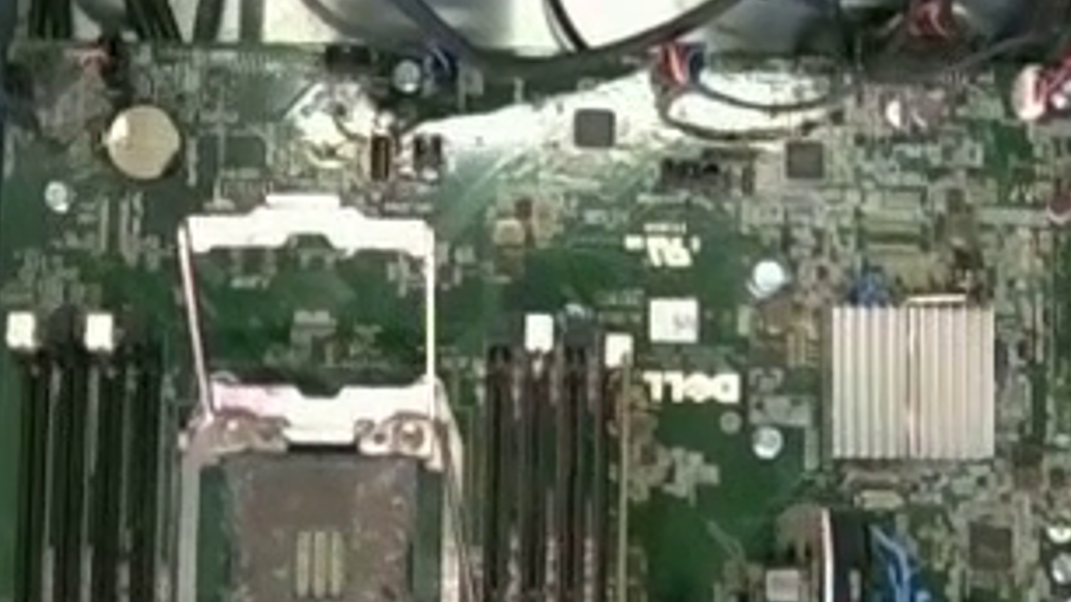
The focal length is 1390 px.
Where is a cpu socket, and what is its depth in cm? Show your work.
Location: (323, 589)
Edges: (180, 479), (456, 479)
Apparent span = 456 - 180 = 276 px
Real span ~ 7.4 cm
Distance = focal length * real span / apparent span = 1390 * 7.4 / 276 = 37.3 cm
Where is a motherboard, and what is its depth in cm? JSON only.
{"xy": [586, 484], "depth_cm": 37.3}
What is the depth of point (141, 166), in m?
0.376
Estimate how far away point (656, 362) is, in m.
0.379
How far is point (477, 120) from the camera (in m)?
0.382
